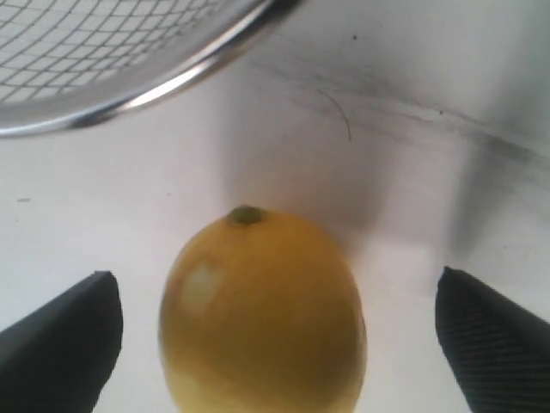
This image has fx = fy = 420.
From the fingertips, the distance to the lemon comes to 0.9 inches.
